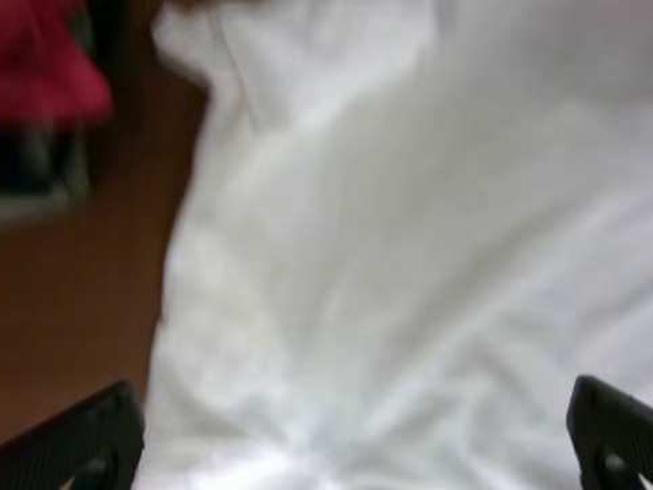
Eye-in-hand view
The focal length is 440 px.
[request] distance point (261, 60) and point (263, 173)
[A] 89 mm
[B] 46 mm
[reply] [A]
[request] Say which is nearer to the lens: point (637, 297) or point (263, 173).
[A] point (263, 173)
[B] point (637, 297)
[reply] [B]
[request] I need to know if point (399, 214) is closer than 470 mm to the camera.
[A] No
[B] Yes
[reply] [B]
[request] Could you work out the distance between point (498, 67) and point (455, 170)?
[A] 217 mm
[B] 134 mm
[C] 82 mm
[reply] [C]
[request] Taking 220 mm as the threshold, is point (261, 60) beyond it from the camera?
[A] Yes
[B] No
[reply] [A]
[request] How far off is point (455, 170) from whoever took this picture?
[A] 481 mm
[B] 300 mm
[reply] [B]
[request] Tell me how far into the scene point (246, 185) sits, measured from the camera.
[A] 711 mm
[B] 326 mm
[reply] [B]
[request] How far away does point (498, 67) sit from the point where this was shot?
[A] 918 mm
[B] 176 mm
[C] 529 mm
[D] 305 mm
[reply] [D]
